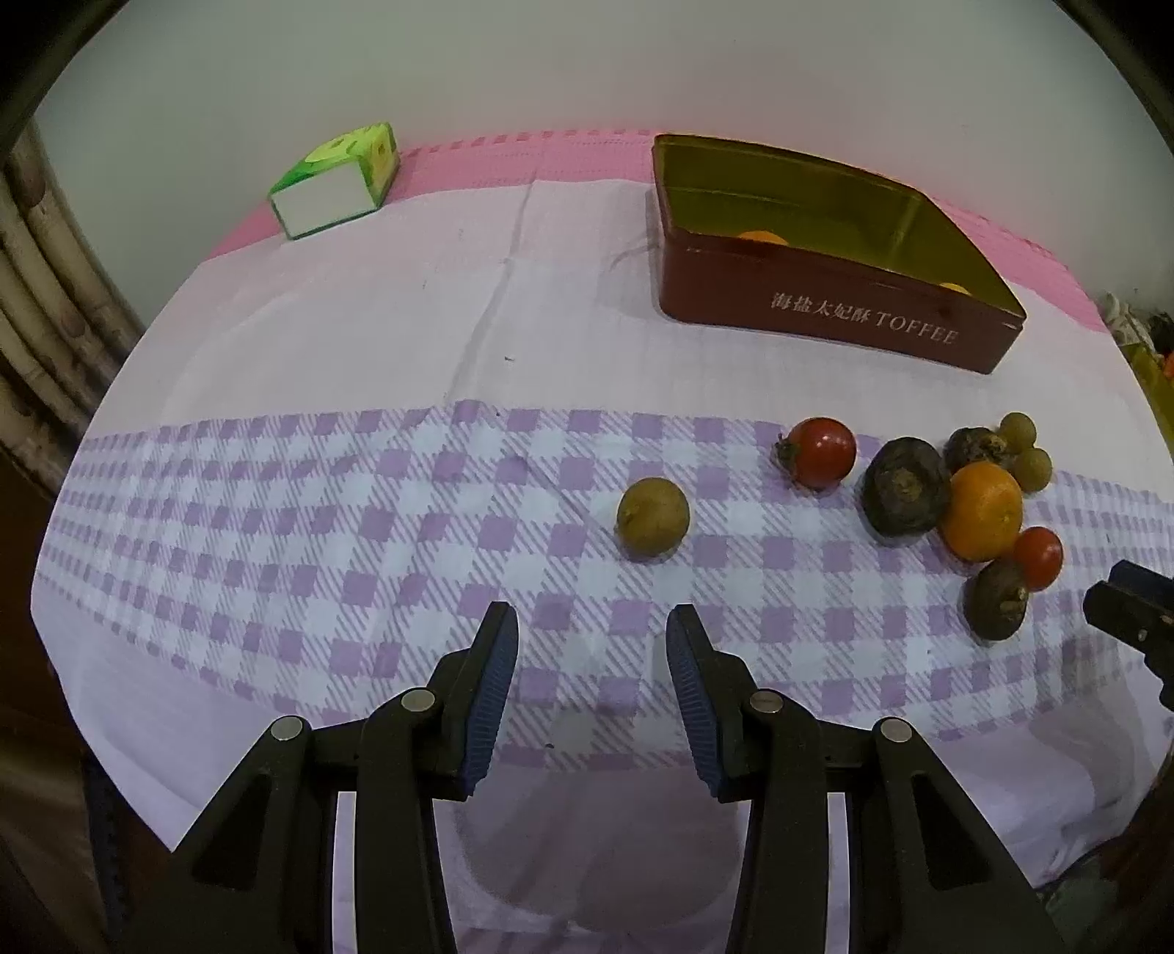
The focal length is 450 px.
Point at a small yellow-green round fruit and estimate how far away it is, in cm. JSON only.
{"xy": [654, 508], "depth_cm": 14.2}
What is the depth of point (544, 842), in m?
0.111
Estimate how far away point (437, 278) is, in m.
0.242
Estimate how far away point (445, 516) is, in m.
0.165
